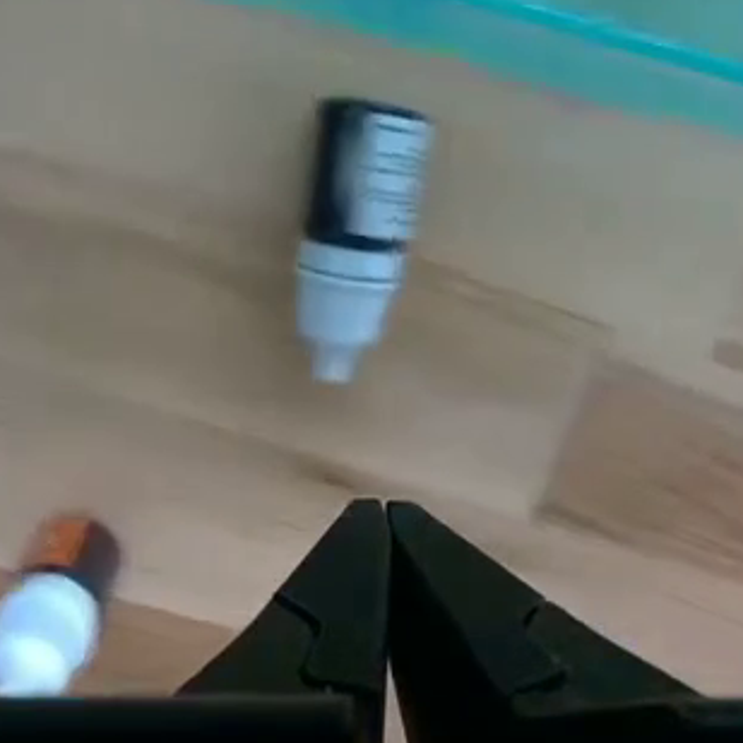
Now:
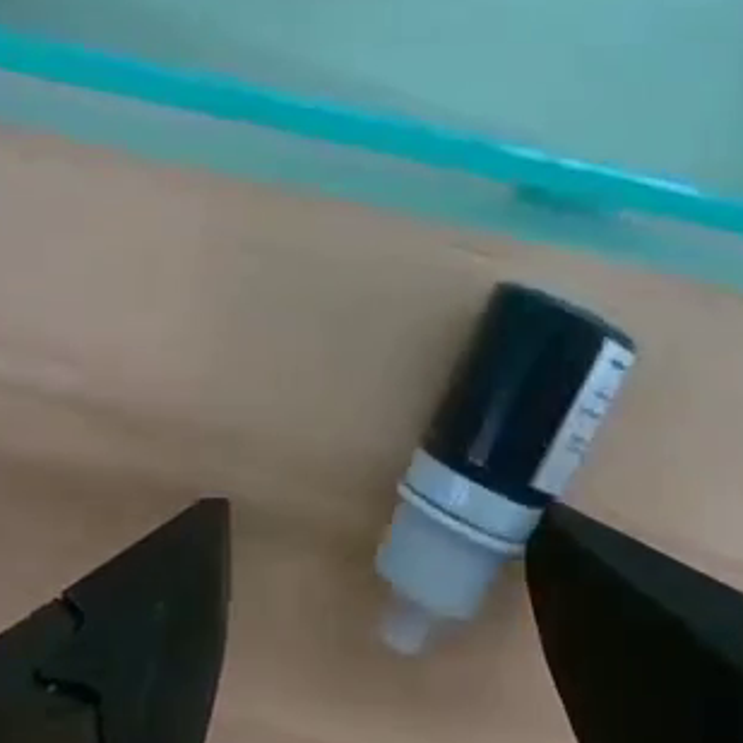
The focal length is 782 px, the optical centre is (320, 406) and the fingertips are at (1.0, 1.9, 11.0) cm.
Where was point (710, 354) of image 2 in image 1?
[511, 136]
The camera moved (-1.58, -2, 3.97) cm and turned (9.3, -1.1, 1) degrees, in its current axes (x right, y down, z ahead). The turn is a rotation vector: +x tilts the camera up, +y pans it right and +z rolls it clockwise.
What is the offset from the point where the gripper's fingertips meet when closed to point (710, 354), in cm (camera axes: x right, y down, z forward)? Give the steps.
In image 1: (511, 136)
Lens distortion: small
With the camera's turn undone = (511, 136) rotated by (-9.3, 1.1, -1) degrees = (515, 267)
Parallax in x = 515 - 710 = -195 px
Pixels from centre = 515 - 320 = 195 px
Depth = (focal length * move right - pixels from centre * move ahead) / parallax = (782 * (-1.58) - 195 * 3.97) / (-195) = (-1235.56 - 774.15) / (-195) = -2009.71 / (-195) = 10.3 cm
Right of the camera = (x - centre x) * depth / focal length = (710 - 320) * 10.3 / 782 = 5.1 cm
Down from the camera = (y - centre y) * depth / focal length = (354 - 406) * 10.3 / 782 = -0.7 cm
From the fingertips = (right, down, depth) - fingertips = (5.1, -0.7, 10.3) - (1.0, 1.9, 11.0) = (4.1, -2.6, -0.7) cm
Between the fingers? no
